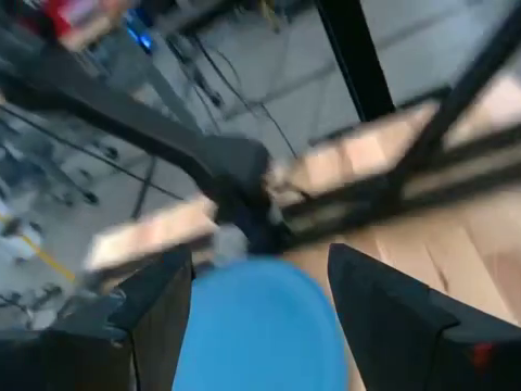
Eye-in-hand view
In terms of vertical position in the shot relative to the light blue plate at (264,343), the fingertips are further up.
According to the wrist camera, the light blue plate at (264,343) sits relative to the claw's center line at 22.6 centimeters down.
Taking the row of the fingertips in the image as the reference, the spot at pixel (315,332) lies below it.
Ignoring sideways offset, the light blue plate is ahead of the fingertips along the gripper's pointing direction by 21.3 centimeters.
